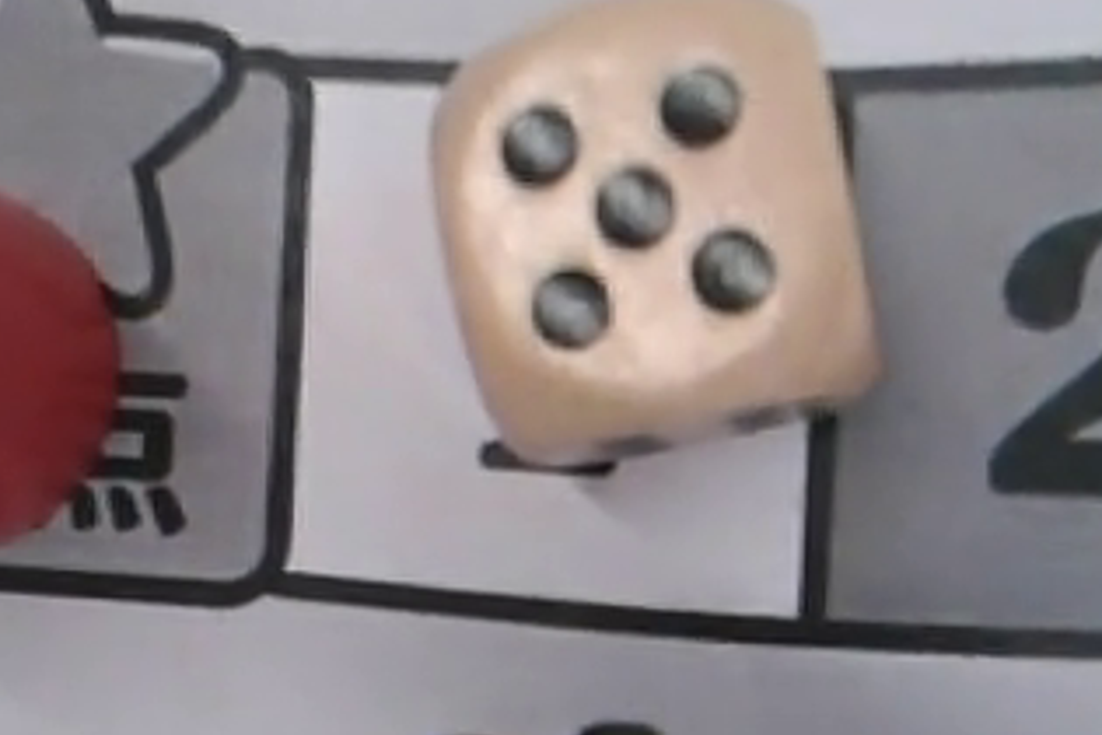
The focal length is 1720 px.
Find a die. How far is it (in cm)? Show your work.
Location: (634, 162)
Edges: (600, 2), (696, 440)
Span in pixels = √((696 - 600)² + (440 - 2)²) = 448 px
Actual span ≈ 3.1 cm
Depth = focal length · actual span / span in pixels = 1720 · 3.1 / 448 = 11.9 cm
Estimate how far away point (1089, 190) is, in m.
0.142
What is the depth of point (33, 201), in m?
0.161
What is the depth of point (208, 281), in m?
0.157
